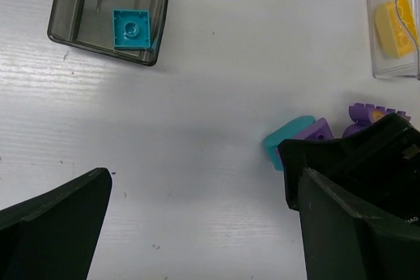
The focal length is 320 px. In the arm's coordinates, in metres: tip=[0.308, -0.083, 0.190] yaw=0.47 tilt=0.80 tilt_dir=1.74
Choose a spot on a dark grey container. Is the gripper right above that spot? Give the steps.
Dark grey container: at (82, 13)
Going straight down, the gripper lands at: (150, 136)
Error right in the image ≈ -0.059 m
Error up in the image ≈ 0.113 m
Image right, in the arm's axes = (cos(yaw), sin(yaw)) = (cos(0.47), sin(0.47)) = (0.892, 0.453)
Image up, in the arm's axes = (-sin(yaw), cos(yaw)) = (-0.453, 0.892)
Move = error right * image right + error up * image up = -0.059 * (0.892, 0.453) + 0.113 * (-0.453, 0.892) = (-0.104, 0.074) m
Goal = tip + move = (0.308, -0.083) + (-0.104, 0.074) = (0.204, -0.009) m
Length of the move = sqrt((-0.104)^2 + 0.074^2) = 0.128 m
Lined up (within 0.02 m)? 0.128 >= 0.02, so no
